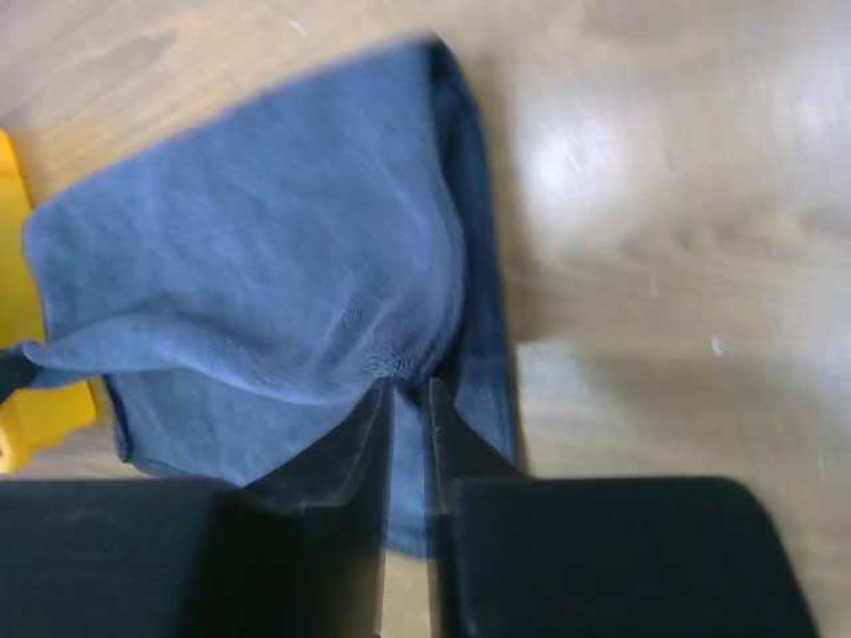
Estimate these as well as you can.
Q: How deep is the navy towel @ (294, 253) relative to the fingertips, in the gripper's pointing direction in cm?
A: Only counting the approach direction, the navy towel is forward of the fingertip plane by 8.4 cm.
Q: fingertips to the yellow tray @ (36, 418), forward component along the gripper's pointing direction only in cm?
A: Measured along the approach axis, the fingertips are short of the yellow tray by 9.2 cm.
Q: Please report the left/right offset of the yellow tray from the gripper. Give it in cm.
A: To be in line with the yellow tray, the fingertips should slide 25.3 cm to the left.
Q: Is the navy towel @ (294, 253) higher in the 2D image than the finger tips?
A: Yes.
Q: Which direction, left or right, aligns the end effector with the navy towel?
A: To reach the navy towel, the hand has to go left.
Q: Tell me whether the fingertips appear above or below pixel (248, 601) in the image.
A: The fingertips appear above pixel (248, 601) in the image.
